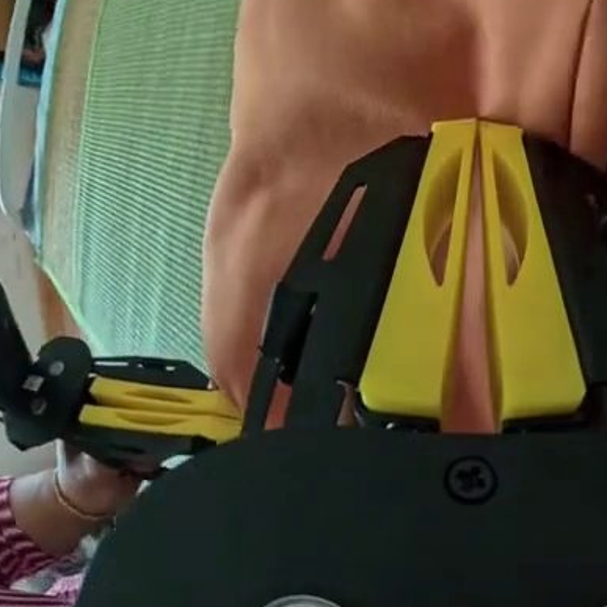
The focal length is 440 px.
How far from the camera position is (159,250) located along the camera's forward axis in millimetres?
520

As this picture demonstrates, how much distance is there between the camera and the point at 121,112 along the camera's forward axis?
56.6 cm

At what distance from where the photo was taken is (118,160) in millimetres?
585

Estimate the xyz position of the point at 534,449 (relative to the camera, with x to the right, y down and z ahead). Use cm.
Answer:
(2.7, 2.1, 5.2)

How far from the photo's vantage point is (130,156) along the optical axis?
0.55 meters

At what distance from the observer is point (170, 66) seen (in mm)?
453

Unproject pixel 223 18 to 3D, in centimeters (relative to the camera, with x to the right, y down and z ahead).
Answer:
(-9.5, -25.5, 36.8)

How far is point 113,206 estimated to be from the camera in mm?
612

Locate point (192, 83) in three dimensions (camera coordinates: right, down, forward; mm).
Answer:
(-127, -209, 422)

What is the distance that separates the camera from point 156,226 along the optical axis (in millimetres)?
517

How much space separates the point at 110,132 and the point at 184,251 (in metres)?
0.27

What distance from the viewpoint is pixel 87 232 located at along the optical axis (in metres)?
0.72

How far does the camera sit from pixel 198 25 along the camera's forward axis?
40.3cm
